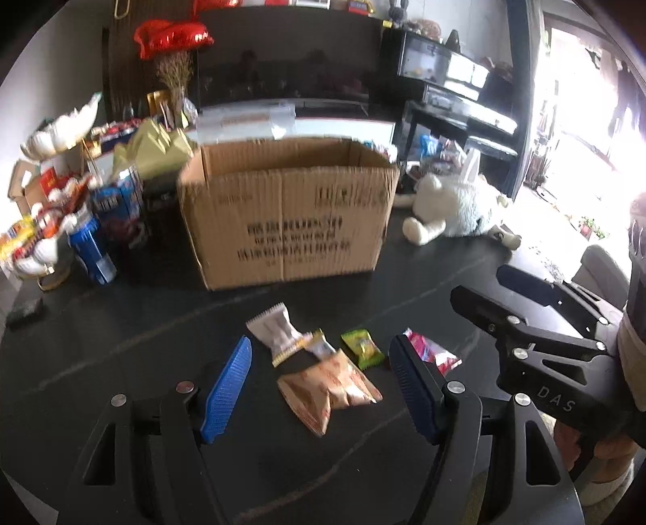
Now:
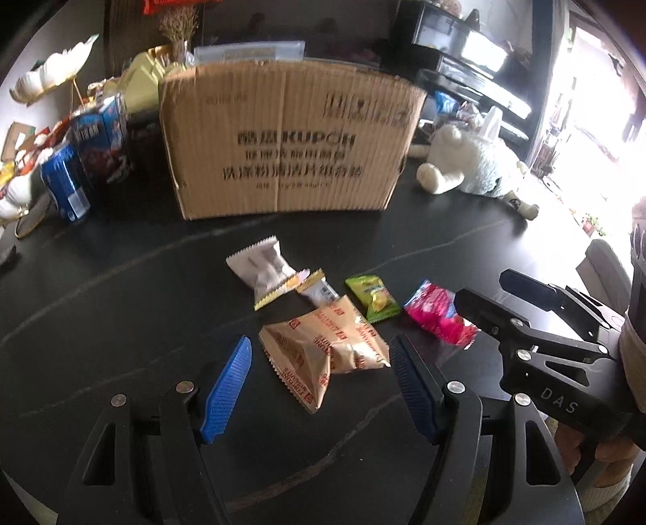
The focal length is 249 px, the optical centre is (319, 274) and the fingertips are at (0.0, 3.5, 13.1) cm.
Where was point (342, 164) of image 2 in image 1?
[334, 241]
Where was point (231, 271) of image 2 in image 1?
[251, 334]
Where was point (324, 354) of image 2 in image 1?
[324, 395]
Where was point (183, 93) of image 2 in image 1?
[199, 195]
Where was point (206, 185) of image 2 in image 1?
[224, 265]
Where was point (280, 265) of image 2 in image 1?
[289, 330]
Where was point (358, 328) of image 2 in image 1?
[350, 375]
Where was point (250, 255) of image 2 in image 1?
[266, 321]
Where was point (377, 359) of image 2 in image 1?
[365, 397]
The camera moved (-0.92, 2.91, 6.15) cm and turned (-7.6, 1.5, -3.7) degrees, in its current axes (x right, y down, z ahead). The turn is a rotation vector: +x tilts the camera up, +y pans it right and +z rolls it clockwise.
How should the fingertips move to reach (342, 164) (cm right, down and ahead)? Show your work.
In image 1: (334, 241)
Lens distortion: too large to triangulate
Depth ≈ 22.0 cm
Right of the camera ≈ 2.2 cm
Down from the camera ≈ -10.5 cm
From the fingertips = (right, down, depth) − fingertips = (2.2, -10.5, 22.0) − (0.0, 3.5, 13.1) = (2.2, -14.0, 8.9) cm
Would the fingertips close on that exact spot? no
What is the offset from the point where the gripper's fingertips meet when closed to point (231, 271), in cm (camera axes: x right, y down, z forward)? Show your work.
In image 1: (251, 334)
Lens distortion: too large to triangulate
Depth ≈ 21.1 cm
Right of the camera ≈ -7.9 cm
Down from the camera ≈ -0.2 cm
From the fingertips = (right, down, depth) − fingertips = (-7.9, -0.2, 21.1) − (0.0, 3.5, 13.1) = (-7.9, -3.7, 8.0) cm
Would the fingertips close on that exact spot? no
